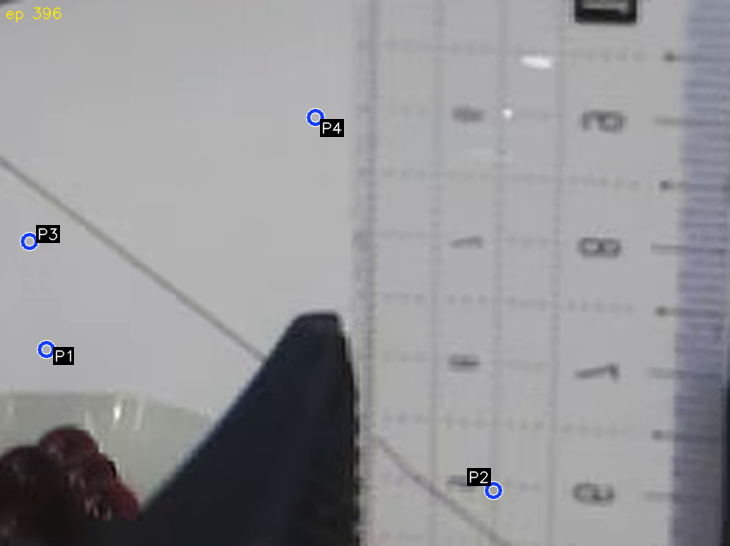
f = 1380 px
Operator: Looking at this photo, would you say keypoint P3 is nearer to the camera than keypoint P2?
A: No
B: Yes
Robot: A
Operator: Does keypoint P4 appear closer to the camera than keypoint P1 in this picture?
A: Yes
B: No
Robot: B
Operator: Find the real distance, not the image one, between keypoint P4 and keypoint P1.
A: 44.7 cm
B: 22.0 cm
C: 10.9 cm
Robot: B
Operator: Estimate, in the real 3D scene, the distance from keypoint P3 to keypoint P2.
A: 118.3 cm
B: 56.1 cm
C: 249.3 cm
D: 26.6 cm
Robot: B
